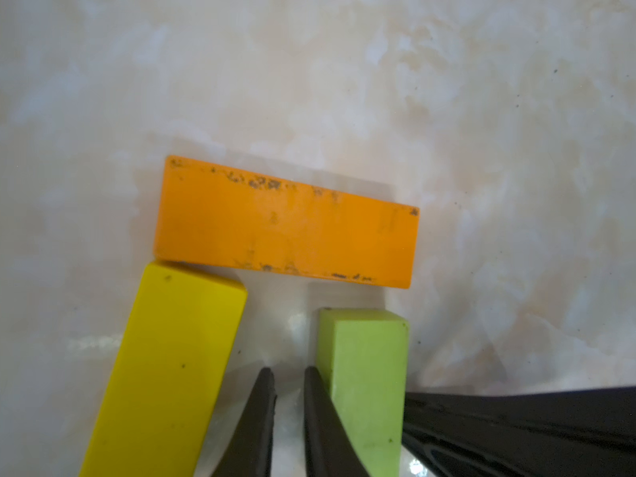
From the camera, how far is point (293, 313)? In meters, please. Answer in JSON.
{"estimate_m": 0.100}
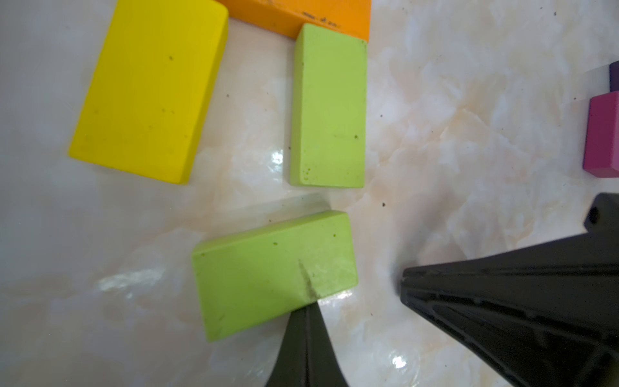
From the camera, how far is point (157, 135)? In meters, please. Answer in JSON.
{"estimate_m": 0.068}
